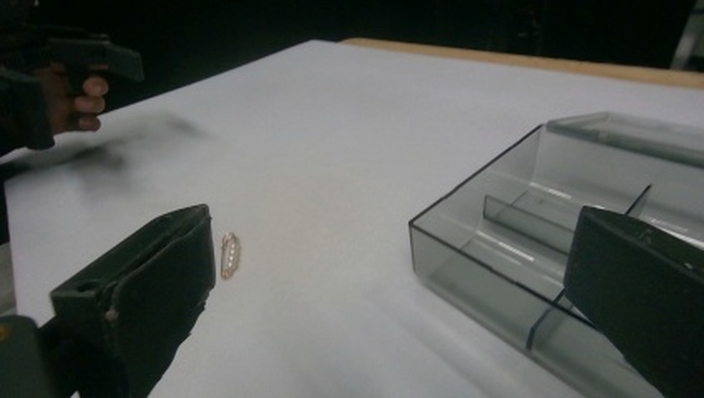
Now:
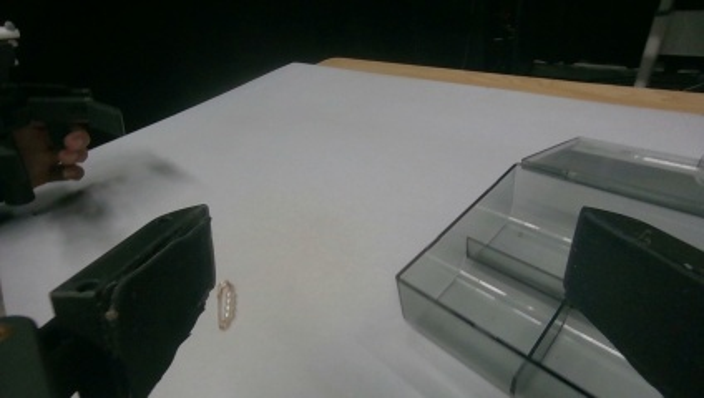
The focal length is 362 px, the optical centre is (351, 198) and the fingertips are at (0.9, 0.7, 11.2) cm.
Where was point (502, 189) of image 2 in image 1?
[524, 151]
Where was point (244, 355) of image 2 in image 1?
[245, 305]
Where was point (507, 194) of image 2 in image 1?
[529, 159]
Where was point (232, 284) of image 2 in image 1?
[237, 237]
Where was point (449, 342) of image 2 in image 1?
[463, 296]
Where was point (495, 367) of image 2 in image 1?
[510, 324]
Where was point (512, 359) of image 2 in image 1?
[533, 307]
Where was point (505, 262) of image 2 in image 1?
[527, 223]
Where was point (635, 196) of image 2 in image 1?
[671, 158]
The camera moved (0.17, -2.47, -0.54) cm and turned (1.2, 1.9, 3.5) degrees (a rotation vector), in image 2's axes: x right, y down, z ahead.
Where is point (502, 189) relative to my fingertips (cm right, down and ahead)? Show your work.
In image 1: (524, 151)
Lens distortion: small
With the camera's turn undone = (524, 151) rotated by (-1.2, -1.9, -3.5) degrees = (506, 149)
Shift in y = 149 - 189 = -40 px
Pixels from centre = 149 - 198 = -49 px
Depth = (focal length × move down - pixels from centre × move ahead) / shift = (362 × (-2.47) - (-49) × (-0.54)) / (-40) = (-894.14 - 26.46) / (-40) = -920.6 / (-40) = 23.0 cm
Right of the camera = (x - centre x) × depth / focal length = (502 - 351) × 23.0 / 362 = 9.6 cm
Down from the camera = (y - centre y) × depth / focal length = (189 - 198) × 23.0 / 362 = -0.6 cm
Offset = (right, down, depth) - fingertips = (9.6, -0.6, 23.0) - (0.9, 0.7, 11.2) = (8.7, -1.3, 11.8) cm
If I closed now, would that point be between the fingertips? no
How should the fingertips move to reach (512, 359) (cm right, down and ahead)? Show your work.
In image 1: (533, 307)
Lens distortion: small
With the camera's turn undone = (533, 307) rotated by (-1.2, -1.9, -3.5) degrees = (526, 303)
Shift in y = 303 - 359 = -56 px
Pixels from centre = 303 - 198 = 105 px
Depth = (focal length × move down - pixels from centre × move ahead) / shift = (362 × (-2.47) - 105 × (-0.54)) / (-56) = (-894.14 - (-56.7)) / (-56) = -837.44 / (-56) = 15.0 cm
Right of the camera = (x - centre x) × depth / focal length = (512 - 351) × 15.0 / 362 = 6.7 cm
Down from the camera = (y - centre y) × depth / focal length = (359 - 198) × 15.0 / 362 = 6.7 cm
Offset = (right, down, depth) - fingertips = (6.7, 6.7, 15.0) - (0.9, 0.7, 11.2) = (5.8, 6.0, 3.8) cm
If I closed now, would that point be between the fingertips? no
